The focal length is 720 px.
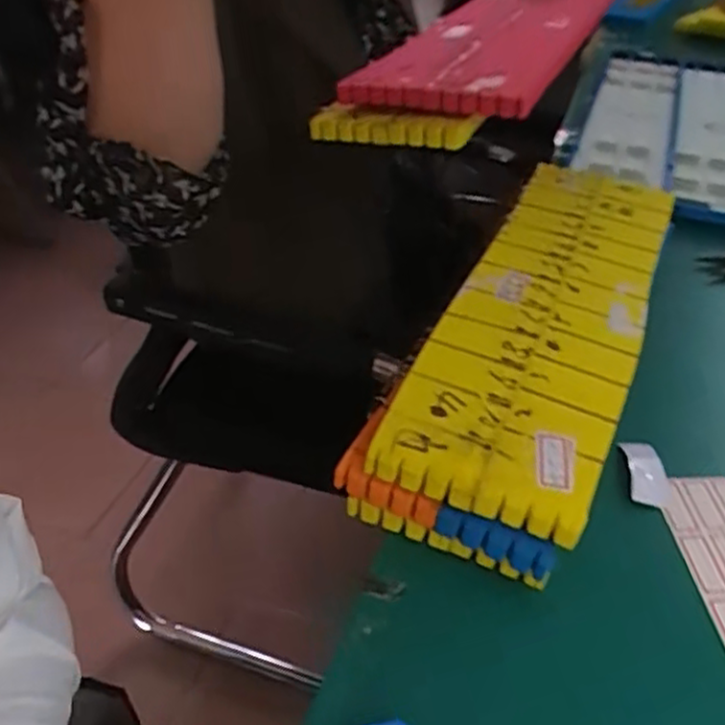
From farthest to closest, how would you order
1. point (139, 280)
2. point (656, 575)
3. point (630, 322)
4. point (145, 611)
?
1. point (145, 611)
2. point (139, 280)
3. point (630, 322)
4. point (656, 575)

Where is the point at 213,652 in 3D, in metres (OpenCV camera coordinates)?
(-0.218, 0.424, 1.057)

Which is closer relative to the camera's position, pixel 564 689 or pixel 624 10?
pixel 564 689

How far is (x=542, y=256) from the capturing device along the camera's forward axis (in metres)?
0.457

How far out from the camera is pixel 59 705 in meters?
0.287

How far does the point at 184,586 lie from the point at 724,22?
1148mm

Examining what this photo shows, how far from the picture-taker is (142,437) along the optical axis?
89.7 centimetres

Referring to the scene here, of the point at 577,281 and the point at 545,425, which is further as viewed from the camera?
the point at 577,281

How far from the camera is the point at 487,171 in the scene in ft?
3.381

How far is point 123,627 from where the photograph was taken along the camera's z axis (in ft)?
3.448

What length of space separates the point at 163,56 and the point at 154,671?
2.679ft

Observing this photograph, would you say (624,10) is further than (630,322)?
Yes

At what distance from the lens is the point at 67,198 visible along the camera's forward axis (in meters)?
0.471

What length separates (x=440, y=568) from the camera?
0.323 m

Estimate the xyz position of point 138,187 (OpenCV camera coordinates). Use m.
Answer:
(-0.141, -0.110, 0.455)

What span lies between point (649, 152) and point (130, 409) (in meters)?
0.642

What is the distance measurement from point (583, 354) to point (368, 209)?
0.385 m

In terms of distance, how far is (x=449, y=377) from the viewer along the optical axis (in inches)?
14.13

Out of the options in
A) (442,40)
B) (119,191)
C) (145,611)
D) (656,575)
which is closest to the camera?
(656,575)

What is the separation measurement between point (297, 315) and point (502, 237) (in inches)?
12.64

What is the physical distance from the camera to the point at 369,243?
77.7cm

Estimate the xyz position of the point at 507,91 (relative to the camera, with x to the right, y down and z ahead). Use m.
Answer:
(0.084, -0.157, 0.418)

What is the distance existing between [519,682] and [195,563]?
93.6 cm
